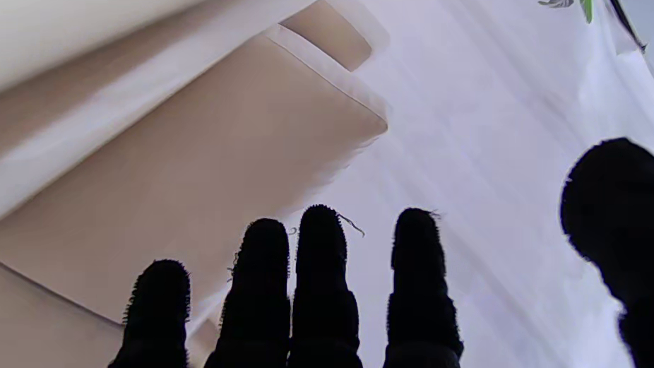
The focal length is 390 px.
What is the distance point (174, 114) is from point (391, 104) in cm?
30.1

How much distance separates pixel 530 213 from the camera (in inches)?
25.22

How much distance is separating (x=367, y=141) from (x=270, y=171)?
0.145 metres

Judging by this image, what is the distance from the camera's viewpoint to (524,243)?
2.045ft

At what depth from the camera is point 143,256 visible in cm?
40.9

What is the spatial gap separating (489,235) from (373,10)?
400 millimetres

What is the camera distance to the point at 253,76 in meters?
0.496

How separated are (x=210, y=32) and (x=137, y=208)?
23.0cm

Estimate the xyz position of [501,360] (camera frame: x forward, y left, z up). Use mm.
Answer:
(555, -250, -252)

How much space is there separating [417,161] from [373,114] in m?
0.097

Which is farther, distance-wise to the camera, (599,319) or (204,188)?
(599,319)

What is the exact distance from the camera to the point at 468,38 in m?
0.665

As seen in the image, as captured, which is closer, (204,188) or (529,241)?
(204,188)

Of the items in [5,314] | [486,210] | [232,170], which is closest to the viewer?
[5,314]

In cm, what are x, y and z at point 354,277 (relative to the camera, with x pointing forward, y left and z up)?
(49.6, -3.5, -11.8)

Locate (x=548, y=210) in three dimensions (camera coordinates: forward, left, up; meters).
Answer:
(0.659, -0.386, -0.045)

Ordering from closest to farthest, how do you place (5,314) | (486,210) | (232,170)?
(5,314)
(232,170)
(486,210)

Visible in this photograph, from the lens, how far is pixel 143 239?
0.413 m

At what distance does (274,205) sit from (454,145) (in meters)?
0.311

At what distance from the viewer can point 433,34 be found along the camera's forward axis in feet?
2.086

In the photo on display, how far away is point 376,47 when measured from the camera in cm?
58.4

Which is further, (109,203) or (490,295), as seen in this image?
(490,295)

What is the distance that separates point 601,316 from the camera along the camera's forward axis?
0.660 metres
